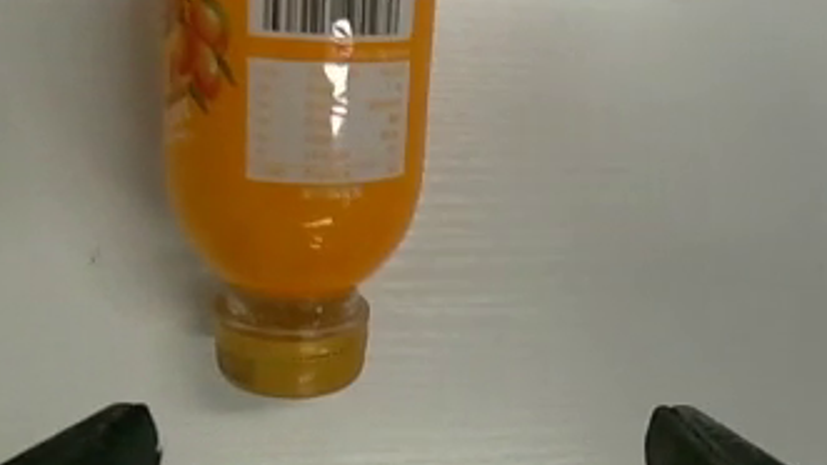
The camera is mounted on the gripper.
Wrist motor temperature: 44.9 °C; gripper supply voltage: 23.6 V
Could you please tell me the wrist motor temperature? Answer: 44.9 °C
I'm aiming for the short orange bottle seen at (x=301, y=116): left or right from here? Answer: left
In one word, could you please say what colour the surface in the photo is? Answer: White
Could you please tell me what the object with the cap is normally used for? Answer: It is normally used for holding a drink or another liquid.
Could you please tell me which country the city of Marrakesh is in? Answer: Morocco
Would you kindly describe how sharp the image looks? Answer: Slightly blurry and soft
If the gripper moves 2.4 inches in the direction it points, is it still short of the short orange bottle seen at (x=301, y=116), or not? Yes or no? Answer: yes
